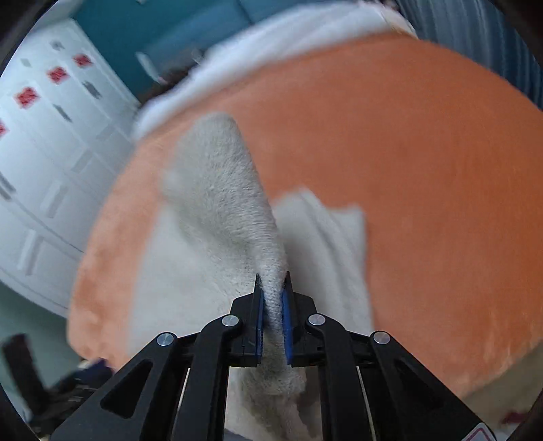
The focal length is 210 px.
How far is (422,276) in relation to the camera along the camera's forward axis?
0.16m

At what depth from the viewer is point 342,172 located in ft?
0.84

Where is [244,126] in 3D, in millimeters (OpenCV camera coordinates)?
(-65, -234, 443)

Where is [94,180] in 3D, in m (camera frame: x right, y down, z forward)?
(-1.333, -0.355, 1.126)

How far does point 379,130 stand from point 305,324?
307 millimetres

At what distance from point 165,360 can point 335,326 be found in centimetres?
6.7

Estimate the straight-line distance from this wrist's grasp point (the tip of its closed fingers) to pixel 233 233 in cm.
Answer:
4.7

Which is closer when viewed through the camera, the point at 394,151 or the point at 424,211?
the point at 424,211

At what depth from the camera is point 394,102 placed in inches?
11.43

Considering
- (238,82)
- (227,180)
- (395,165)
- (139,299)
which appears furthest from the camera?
(238,82)

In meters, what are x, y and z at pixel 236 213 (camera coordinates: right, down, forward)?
(-0.025, -0.010, 0.144)

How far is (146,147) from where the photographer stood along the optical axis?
31.83 inches

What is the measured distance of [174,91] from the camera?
30.89 inches

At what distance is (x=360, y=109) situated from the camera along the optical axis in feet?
1.03

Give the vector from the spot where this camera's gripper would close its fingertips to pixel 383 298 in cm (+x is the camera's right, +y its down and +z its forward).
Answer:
(10.0, 2.7, 3.6)

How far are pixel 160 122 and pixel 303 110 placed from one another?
85.1 centimetres

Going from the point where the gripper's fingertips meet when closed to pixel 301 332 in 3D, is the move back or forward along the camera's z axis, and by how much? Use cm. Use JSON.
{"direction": "back", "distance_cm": 4.9}

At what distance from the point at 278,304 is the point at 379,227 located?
14.8 centimetres

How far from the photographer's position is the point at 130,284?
0.34 metres

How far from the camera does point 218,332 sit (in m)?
0.07

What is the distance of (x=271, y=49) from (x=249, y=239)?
97.3 centimetres

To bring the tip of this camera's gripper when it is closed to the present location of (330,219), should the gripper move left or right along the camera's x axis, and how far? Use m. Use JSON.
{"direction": "right", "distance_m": 0.056}

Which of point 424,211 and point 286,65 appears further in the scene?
point 286,65

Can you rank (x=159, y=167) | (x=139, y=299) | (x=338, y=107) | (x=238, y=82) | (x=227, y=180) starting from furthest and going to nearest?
(x=238, y=82)
(x=159, y=167)
(x=338, y=107)
(x=139, y=299)
(x=227, y=180)

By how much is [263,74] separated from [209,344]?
2.864ft

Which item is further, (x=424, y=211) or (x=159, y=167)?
(x=159, y=167)

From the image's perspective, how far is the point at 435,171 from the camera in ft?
0.65
